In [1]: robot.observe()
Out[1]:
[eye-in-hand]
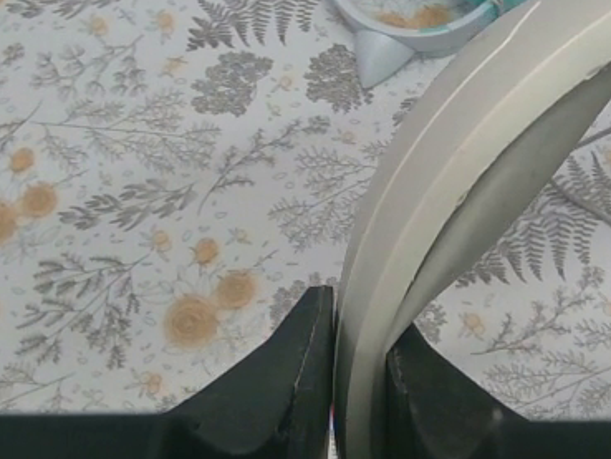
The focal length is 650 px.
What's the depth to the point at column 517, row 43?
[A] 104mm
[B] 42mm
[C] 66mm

[A]

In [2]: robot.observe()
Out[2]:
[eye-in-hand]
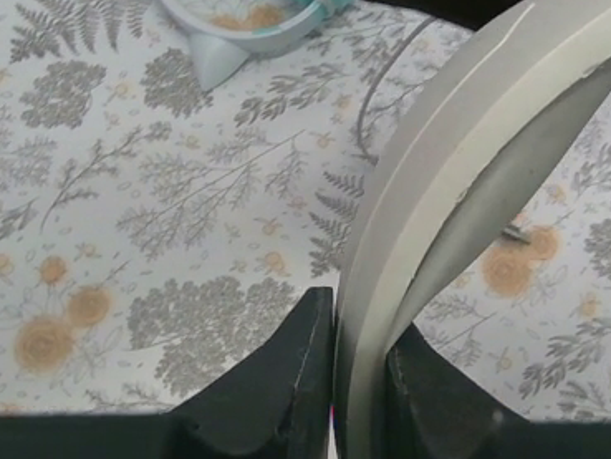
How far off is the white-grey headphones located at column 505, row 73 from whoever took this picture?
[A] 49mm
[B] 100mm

[B]

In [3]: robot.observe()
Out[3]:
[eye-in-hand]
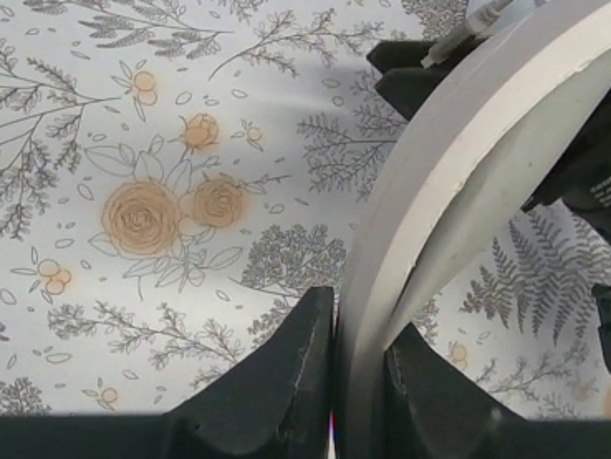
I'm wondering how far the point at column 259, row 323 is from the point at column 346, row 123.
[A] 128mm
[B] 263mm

[A]

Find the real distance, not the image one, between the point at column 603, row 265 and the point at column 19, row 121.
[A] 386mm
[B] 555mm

[A]

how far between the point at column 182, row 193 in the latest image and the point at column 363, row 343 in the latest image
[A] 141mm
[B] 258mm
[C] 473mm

[B]

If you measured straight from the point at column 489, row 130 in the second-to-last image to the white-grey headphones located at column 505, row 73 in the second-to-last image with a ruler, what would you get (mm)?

10mm

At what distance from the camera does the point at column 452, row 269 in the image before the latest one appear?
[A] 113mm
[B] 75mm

[A]

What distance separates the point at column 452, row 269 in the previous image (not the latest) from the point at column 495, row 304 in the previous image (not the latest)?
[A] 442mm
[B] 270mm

[A]

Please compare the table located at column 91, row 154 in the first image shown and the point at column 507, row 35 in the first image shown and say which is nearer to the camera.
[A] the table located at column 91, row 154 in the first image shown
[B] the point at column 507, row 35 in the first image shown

[B]

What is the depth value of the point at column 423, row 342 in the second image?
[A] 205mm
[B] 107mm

[B]

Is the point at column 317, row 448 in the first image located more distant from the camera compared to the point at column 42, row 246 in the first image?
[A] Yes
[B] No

[B]

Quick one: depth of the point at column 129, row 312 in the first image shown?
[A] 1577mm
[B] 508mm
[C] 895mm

[B]

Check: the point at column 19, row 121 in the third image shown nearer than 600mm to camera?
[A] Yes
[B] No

[A]

